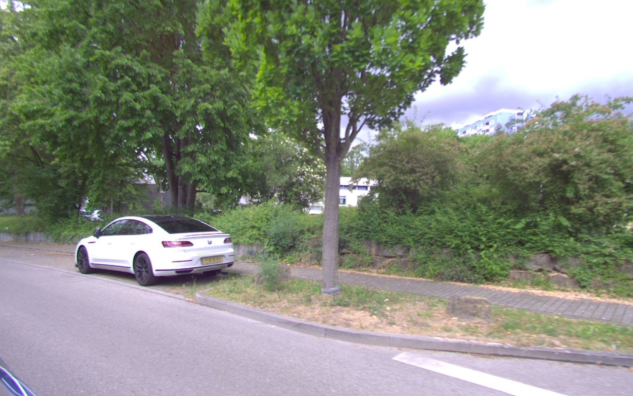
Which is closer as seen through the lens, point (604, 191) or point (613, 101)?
point (604, 191)

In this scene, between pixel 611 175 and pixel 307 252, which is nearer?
pixel 611 175

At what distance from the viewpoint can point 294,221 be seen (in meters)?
10.8

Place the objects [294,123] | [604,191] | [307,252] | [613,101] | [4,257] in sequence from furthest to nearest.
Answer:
[4,257]
[307,252]
[613,101]
[604,191]
[294,123]

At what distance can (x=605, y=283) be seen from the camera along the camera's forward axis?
19.1 feet

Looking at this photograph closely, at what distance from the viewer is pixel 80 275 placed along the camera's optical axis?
9.32 m

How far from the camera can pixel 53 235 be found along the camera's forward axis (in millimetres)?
18751

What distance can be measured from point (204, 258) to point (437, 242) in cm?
486

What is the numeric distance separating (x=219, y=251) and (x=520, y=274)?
5.83 meters

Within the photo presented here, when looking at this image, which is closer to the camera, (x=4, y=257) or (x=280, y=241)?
(x=280, y=241)

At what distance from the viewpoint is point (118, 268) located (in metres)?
8.39

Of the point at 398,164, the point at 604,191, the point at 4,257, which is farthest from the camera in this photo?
the point at 4,257

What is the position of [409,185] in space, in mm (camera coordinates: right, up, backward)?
(2093, 277, -8468)

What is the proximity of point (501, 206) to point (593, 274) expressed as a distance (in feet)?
6.81

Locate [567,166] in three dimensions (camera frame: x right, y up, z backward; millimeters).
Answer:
(4280, 518, -6356)

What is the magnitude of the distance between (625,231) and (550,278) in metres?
1.44

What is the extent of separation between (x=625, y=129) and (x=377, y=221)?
499 cm

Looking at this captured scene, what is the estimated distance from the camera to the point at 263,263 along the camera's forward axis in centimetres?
1043

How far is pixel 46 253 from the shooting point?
15260 millimetres

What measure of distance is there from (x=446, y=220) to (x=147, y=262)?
6185mm

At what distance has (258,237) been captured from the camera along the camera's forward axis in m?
10.8

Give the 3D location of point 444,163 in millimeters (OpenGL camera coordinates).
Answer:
(2974, 778, -8738)

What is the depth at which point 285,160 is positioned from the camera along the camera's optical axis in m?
15.6
